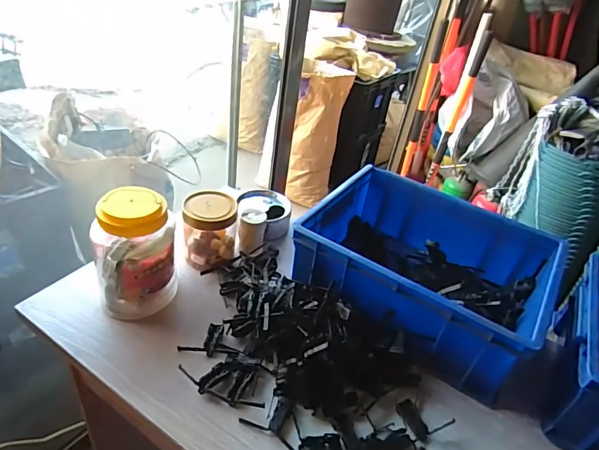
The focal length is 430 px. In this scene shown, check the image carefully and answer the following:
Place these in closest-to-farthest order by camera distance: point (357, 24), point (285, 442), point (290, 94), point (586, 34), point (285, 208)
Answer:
1. point (285, 442)
2. point (285, 208)
3. point (290, 94)
4. point (586, 34)
5. point (357, 24)

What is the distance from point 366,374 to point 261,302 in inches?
6.96

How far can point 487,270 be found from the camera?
0.749 meters

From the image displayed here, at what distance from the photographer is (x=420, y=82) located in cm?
186.1

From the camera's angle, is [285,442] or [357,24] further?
[357,24]

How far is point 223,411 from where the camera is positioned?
50.1 cm

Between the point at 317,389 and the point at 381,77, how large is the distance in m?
1.895

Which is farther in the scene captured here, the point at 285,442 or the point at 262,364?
the point at 262,364

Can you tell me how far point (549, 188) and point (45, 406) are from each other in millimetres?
1727

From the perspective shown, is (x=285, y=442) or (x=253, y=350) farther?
(x=253, y=350)

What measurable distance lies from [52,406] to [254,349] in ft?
3.143

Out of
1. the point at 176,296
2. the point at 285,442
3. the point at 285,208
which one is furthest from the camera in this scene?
the point at 285,208

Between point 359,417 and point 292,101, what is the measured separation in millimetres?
866

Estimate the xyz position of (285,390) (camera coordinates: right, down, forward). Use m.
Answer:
(-0.018, 0.210, 0.536)

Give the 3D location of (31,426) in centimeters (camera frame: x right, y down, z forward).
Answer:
(-74.5, 56.0, 113.3)

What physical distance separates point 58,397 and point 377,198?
1.075 metres

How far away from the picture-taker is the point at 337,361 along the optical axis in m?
0.526

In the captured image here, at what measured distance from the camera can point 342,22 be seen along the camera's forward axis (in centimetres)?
265.5

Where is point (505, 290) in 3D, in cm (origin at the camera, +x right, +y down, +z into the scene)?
(33.4, 10.7, 71.1)

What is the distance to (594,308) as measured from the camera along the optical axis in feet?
1.809

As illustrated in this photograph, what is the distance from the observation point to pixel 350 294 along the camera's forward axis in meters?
0.599

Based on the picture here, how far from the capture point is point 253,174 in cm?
265.9

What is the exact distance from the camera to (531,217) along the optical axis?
1.573m
